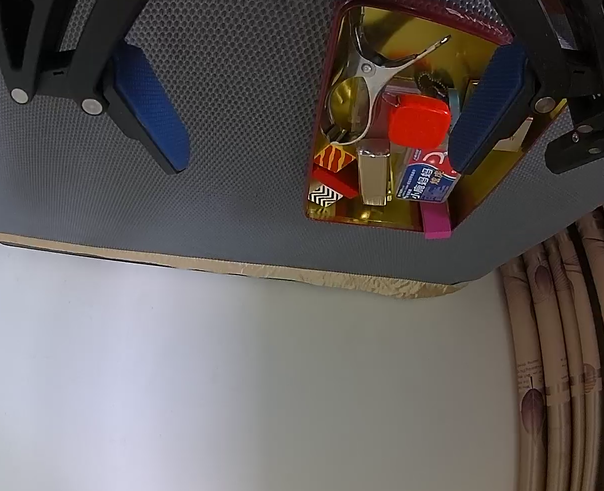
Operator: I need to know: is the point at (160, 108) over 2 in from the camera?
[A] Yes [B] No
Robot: [A] Yes
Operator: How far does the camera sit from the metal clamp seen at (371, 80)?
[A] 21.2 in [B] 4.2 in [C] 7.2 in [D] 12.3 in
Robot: [C] 7.2 in
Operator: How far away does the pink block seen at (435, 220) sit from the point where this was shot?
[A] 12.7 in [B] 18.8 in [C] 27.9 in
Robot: [A] 12.7 in
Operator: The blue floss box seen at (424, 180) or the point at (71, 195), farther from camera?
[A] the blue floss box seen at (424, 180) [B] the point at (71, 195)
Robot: [B] the point at (71, 195)
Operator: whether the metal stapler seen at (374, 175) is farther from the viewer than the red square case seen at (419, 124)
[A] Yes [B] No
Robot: [A] Yes
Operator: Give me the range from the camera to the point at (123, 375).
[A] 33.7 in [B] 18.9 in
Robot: [B] 18.9 in
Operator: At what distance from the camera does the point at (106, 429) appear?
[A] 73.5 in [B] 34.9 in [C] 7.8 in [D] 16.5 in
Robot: [D] 16.5 in
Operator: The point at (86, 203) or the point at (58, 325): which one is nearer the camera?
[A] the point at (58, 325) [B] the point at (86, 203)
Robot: [B] the point at (86, 203)
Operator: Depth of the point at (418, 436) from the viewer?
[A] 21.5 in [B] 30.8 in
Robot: [A] 21.5 in
